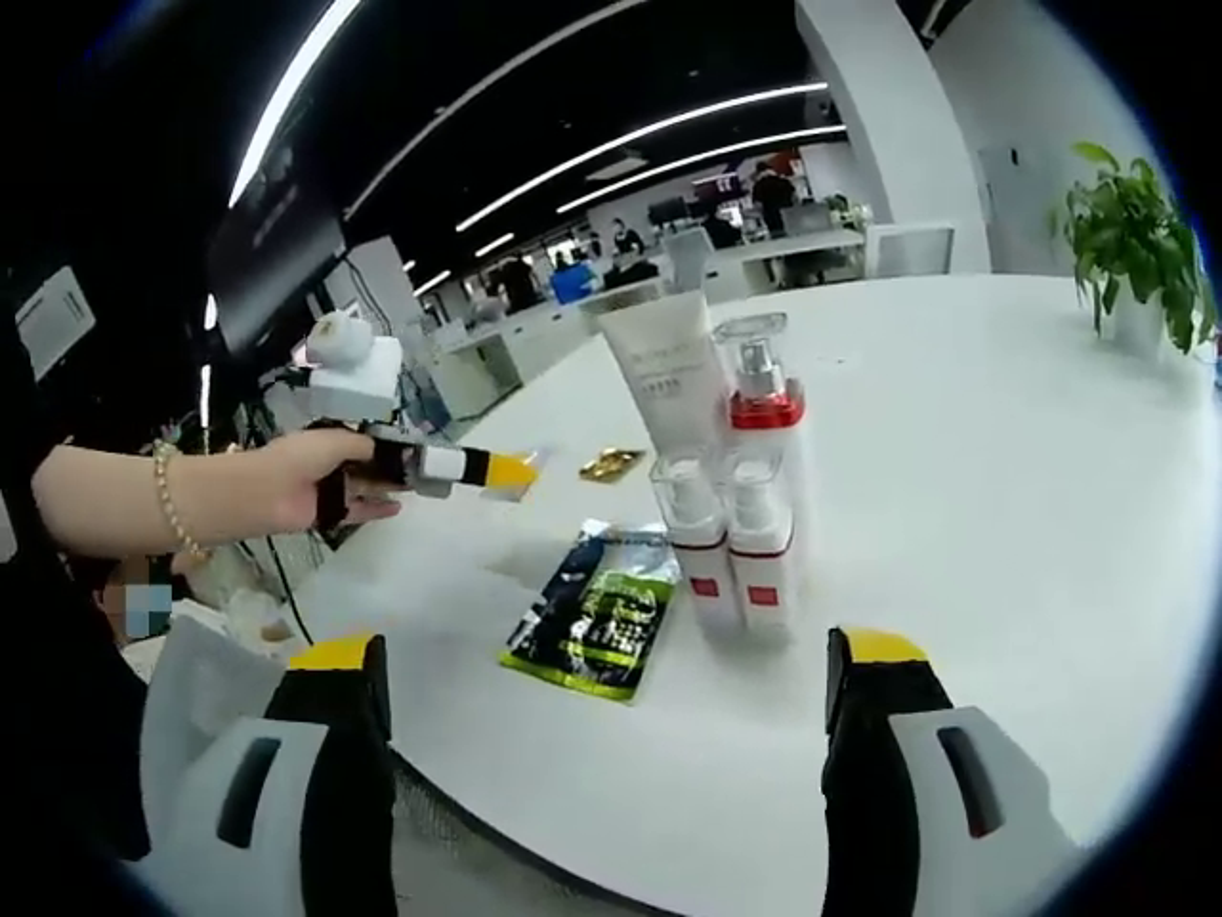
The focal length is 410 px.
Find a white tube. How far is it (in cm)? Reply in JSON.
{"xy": [659, 339], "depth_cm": 20.4}
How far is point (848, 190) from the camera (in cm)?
353.0
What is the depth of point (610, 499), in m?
0.415
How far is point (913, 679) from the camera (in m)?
0.061
